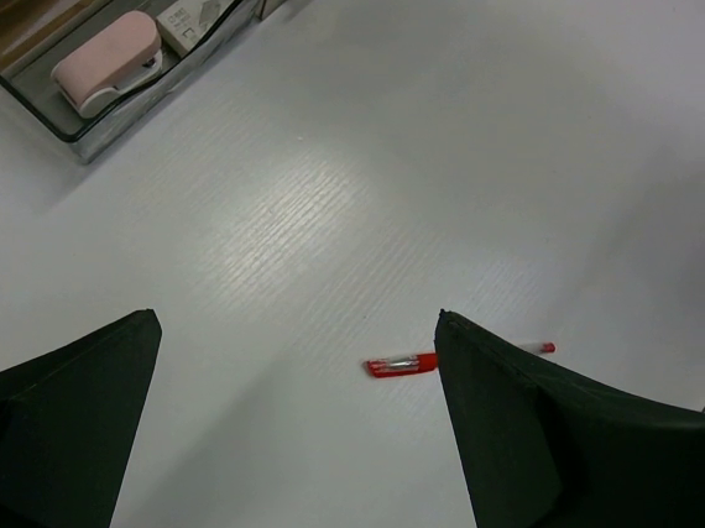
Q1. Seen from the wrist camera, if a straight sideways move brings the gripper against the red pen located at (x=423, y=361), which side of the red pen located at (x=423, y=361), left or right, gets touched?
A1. left

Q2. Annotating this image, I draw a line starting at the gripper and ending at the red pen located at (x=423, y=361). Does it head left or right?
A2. right

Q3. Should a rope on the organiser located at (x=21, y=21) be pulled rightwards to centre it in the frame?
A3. yes

